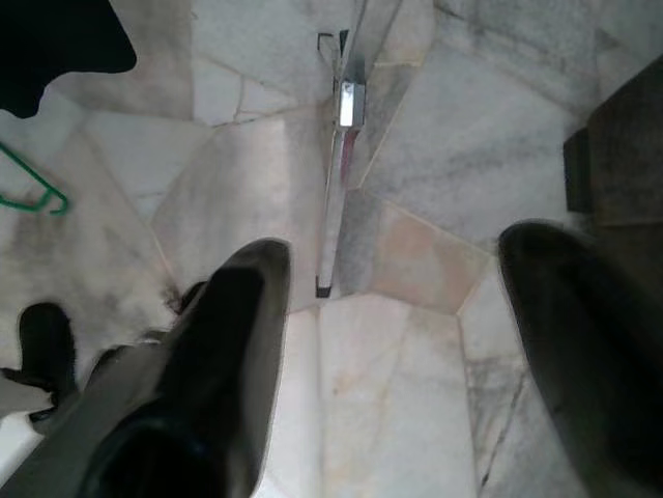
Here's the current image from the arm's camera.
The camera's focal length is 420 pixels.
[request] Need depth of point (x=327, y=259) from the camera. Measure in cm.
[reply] about 63.5 cm
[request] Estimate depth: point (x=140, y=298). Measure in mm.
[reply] about 632 mm
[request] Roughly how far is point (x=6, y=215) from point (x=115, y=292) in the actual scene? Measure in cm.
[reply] about 18.9 cm
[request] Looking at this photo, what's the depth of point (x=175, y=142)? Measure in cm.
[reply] about 64.1 cm
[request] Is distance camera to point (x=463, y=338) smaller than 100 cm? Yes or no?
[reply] yes
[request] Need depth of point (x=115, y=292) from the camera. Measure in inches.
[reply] about 24.7 in
